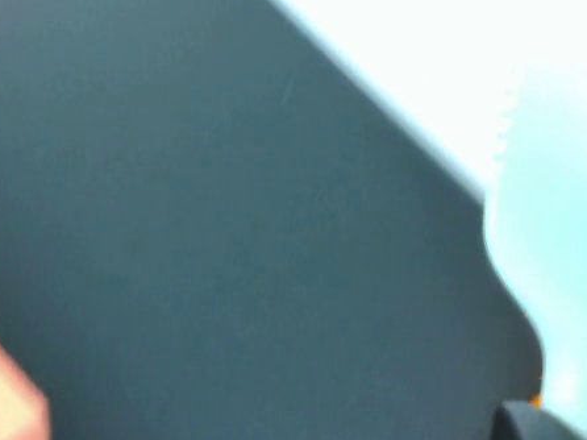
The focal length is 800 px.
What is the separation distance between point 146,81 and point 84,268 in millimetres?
122

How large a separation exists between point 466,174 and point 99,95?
200 mm

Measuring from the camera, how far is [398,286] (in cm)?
38.3

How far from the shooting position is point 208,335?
34.4 cm

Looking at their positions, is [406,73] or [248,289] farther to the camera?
[406,73]

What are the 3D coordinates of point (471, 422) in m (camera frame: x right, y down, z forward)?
(0.078, 0.088, 0.349)

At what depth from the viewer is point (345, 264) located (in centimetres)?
38.4

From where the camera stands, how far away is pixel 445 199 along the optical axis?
1.394 feet

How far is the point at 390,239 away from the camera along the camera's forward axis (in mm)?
400

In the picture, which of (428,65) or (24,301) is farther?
(428,65)

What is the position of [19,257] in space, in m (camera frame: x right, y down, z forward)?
(-0.119, 0.016, 0.344)

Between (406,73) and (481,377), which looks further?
(406,73)

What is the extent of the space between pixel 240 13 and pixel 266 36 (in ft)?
0.073

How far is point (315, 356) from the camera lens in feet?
1.150

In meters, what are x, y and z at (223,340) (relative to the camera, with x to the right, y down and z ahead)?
(-0.031, 0.052, 0.344)

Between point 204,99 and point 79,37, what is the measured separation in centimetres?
7.5

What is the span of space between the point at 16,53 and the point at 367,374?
242 mm

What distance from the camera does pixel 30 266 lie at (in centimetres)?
34.3

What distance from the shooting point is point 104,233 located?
362 millimetres

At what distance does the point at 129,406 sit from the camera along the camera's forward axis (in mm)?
316

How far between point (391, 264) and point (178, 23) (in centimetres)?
18.7
